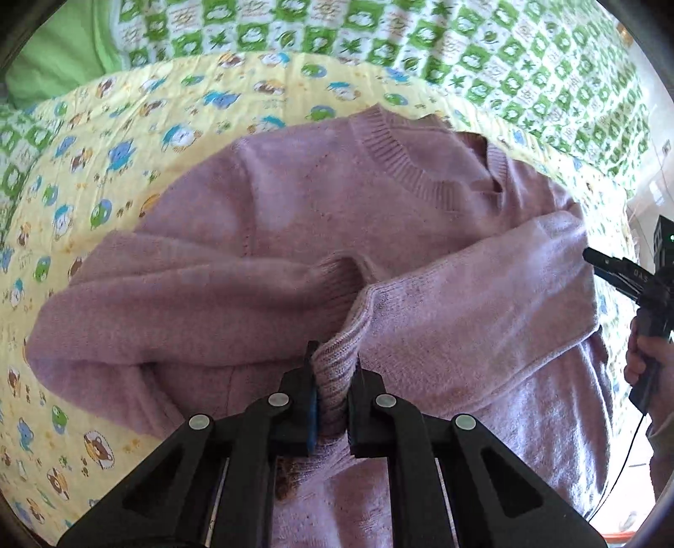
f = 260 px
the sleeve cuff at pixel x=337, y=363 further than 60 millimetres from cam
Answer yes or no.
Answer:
yes
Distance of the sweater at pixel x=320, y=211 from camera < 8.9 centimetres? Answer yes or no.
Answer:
no
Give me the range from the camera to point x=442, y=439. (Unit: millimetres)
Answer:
62 millimetres
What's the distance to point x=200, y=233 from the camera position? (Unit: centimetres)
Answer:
14.8 centimetres
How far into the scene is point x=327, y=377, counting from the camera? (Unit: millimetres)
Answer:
86 millimetres
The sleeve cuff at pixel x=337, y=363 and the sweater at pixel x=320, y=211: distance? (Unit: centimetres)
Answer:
11.2 centimetres
